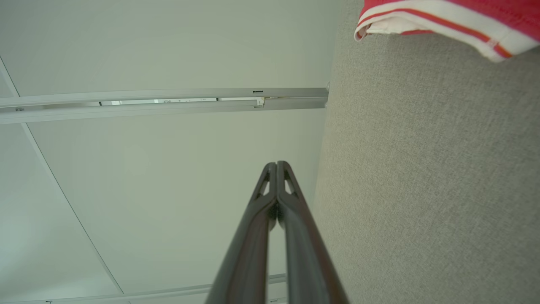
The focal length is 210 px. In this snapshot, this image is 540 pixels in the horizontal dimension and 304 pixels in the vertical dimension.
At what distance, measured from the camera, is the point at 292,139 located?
72.0 cm

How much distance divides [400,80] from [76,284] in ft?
4.10

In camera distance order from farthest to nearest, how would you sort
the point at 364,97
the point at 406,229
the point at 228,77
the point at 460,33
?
1. the point at 228,77
2. the point at 364,97
3. the point at 406,229
4. the point at 460,33

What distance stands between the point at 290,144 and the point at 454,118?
0.57 metres

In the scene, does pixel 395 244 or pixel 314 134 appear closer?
pixel 395 244

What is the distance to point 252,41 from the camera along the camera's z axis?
0.58m

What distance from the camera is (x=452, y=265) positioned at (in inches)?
6.56

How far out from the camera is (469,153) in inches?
5.90

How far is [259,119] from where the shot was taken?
670mm

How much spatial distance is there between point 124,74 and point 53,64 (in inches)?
7.28

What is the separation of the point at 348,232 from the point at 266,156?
430 millimetres

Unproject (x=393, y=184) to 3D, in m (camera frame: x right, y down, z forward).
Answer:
(0.139, 0.036, 0.229)

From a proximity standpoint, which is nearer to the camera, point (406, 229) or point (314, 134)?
point (406, 229)

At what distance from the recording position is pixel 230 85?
0.62 meters

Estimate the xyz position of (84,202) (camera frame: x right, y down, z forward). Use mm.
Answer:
(-620, 168, 672)

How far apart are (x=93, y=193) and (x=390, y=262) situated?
2.753ft

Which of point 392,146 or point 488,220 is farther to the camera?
point 392,146

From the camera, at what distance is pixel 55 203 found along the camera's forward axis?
2.152 ft

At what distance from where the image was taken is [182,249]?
81.1 cm

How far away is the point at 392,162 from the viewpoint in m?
0.23

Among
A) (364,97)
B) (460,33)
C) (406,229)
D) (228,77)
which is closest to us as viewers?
(460,33)

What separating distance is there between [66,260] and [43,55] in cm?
72.7

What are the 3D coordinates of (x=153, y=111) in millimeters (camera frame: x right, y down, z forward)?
(-338, -119, 600)
